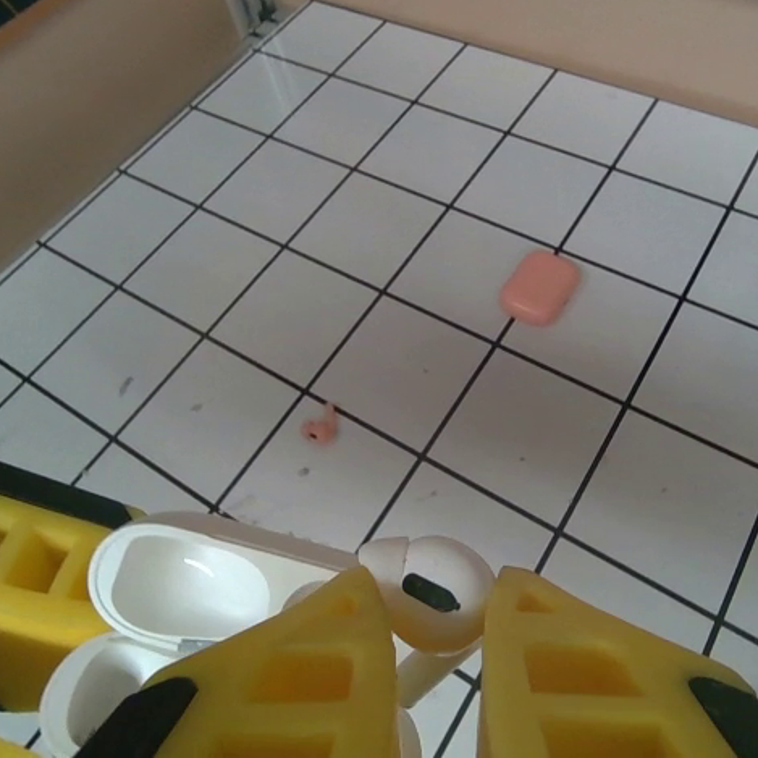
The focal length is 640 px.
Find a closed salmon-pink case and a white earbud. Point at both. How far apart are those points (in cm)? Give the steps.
Closed salmon-pink case: at (539, 286), depth ≈ 46.1 cm
White earbud: at (433, 589), depth ≈ 8.9 cm
Offset across the image ≈ 12.5 cm
Depth offset = 46.1 - 8.9 = 37.2 cm
Straight-line distance = sqrt(offset across the image^2 + depth offset^2) = sqrt(12.5^2 + 37.2^2) = 39.2 cm
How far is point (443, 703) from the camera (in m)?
0.35
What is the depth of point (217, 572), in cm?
10.3
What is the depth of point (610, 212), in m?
0.51
